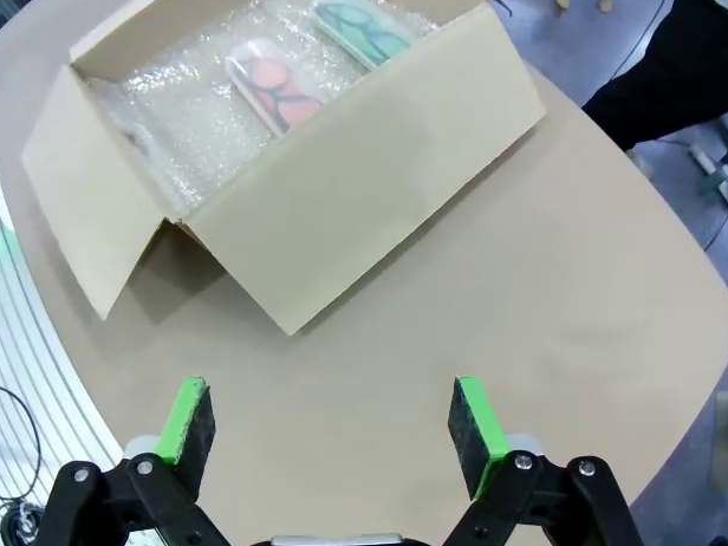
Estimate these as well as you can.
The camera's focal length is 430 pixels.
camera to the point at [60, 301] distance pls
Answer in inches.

14.9 in

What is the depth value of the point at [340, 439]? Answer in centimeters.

35.0 cm

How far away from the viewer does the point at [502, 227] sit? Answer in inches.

15.4 in

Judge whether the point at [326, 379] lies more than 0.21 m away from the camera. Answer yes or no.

yes

